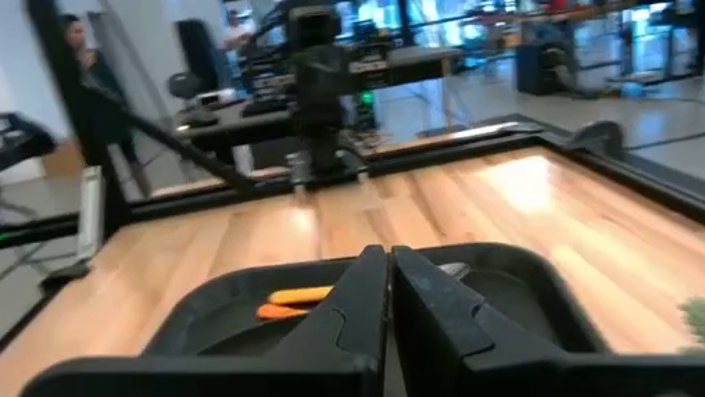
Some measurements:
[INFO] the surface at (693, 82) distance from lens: 418.8 centimeters.
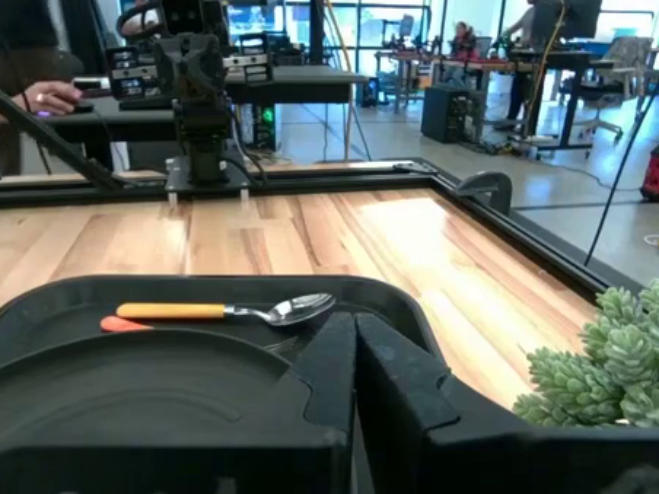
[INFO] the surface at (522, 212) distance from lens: 323.2 centimeters.
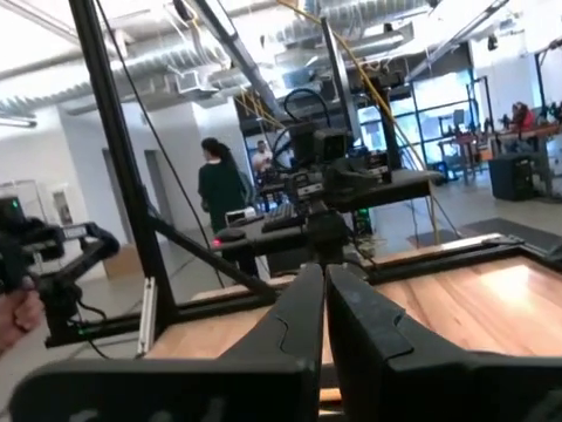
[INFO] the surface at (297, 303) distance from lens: 7.9 centimeters.
